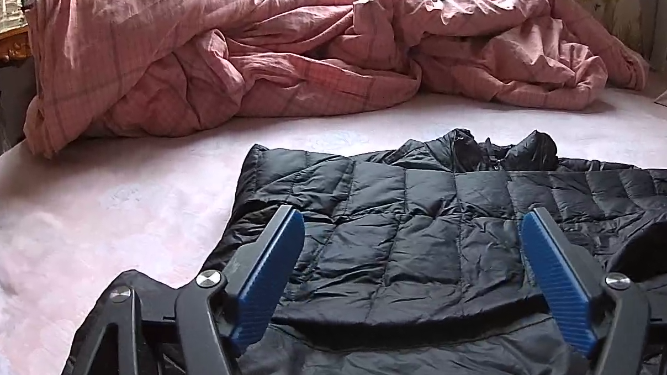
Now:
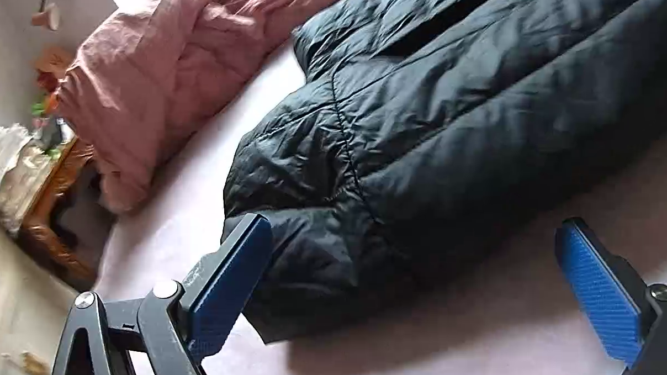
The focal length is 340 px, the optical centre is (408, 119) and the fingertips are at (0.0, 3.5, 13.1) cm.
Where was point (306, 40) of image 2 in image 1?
[254, 181]
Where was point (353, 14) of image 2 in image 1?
[315, 192]
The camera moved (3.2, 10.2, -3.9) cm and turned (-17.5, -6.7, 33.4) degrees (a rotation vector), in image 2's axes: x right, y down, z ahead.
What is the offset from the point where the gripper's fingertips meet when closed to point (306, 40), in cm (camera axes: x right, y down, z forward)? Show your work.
Match in image 1: (254, 181)
Lens distortion: too large to triangulate
Depth by eye ≈ 31.5 cm
Right of the camera ≈ -9.9 cm
Down from the camera ≈ -7.7 cm
Offset = (right, down, depth) - fingertips = (-9.9, -7.7, 31.5) - (0.0, 3.5, 13.1) = (-9.9, -11.2, 18.4) cm
If I closed now, would that point be between the fingertips? no
